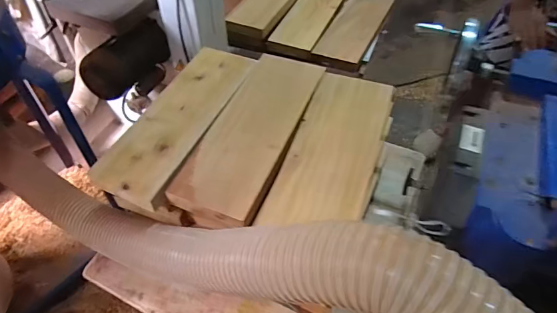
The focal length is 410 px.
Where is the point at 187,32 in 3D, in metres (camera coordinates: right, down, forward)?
(-0.298, -0.407, 1.303)

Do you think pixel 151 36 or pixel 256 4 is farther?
pixel 256 4

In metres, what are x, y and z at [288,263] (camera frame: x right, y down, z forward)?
(0.014, 0.167, 0.652)

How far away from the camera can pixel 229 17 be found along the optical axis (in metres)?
1.636

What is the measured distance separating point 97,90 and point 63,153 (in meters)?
0.604

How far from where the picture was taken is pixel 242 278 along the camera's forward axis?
2.311 feet

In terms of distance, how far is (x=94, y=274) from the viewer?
40.86 inches

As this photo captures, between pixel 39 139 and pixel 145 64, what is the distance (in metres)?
0.652

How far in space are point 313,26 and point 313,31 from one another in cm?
3.5

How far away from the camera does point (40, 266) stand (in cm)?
152.5

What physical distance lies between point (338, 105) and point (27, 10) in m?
1.188

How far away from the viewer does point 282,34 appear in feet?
5.533

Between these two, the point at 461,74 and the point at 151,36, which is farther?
the point at 151,36

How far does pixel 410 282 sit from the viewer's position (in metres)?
0.450

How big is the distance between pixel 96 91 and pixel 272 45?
721 millimetres

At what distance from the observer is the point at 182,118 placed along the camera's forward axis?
0.986 meters

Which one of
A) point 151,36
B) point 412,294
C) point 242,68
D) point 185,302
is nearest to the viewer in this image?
point 412,294

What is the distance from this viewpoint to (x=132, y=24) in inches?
52.43

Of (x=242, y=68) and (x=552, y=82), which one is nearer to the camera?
(x=552, y=82)

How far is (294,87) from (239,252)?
1.620 feet

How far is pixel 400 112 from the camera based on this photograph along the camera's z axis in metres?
2.034

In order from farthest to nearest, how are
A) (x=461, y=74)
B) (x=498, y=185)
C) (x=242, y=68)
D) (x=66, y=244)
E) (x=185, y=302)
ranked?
1. (x=66, y=244)
2. (x=242, y=68)
3. (x=185, y=302)
4. (x=461, y=74)
5. (x=498, y=185)

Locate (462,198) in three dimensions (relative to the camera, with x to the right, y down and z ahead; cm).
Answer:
(30.5, 7.0, 71.3)
